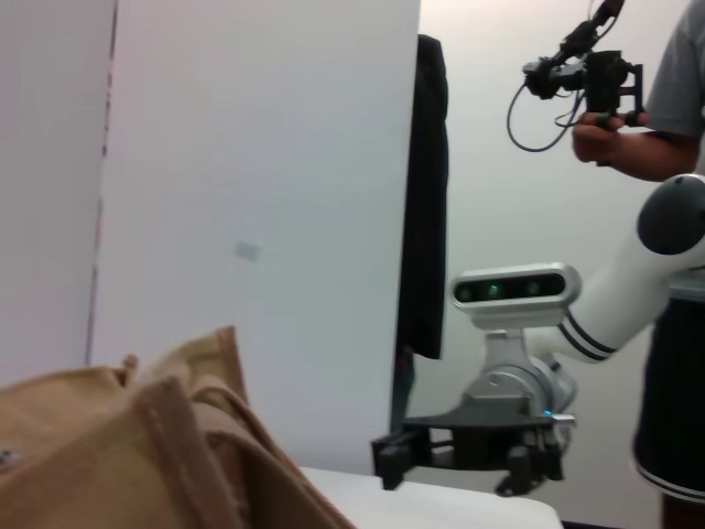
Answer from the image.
[request] Could you estimate how far the spot at pixel (179, 330) is from the camera?
1. 0.32 m
2. 0.55 m
3. 0.94 m
4. 0.19 m
[reply] 3
[request] Could you estimate how far the spot at pixel (529, 141) is from the camera?
1. 2.12 m
2. 3.87 m
[reply] 1
[request] Could you estimate how far the spot at pixel (468, 207) is from the camera?
1. 2.08 m
2. 4.42 m
[reply] 1
[request] Could you estimate how far the spot at pixel (531, 217) is from the camera?
1. 2.04 m
2. 1.28 m
[reply] 1
[request] Could you estimate how far the spot at pixel (112, 71) is from the camera?
1. 0.96 m
2. 0.54 m
3. 0.30 m
4. 1.72 m
[reply] 1
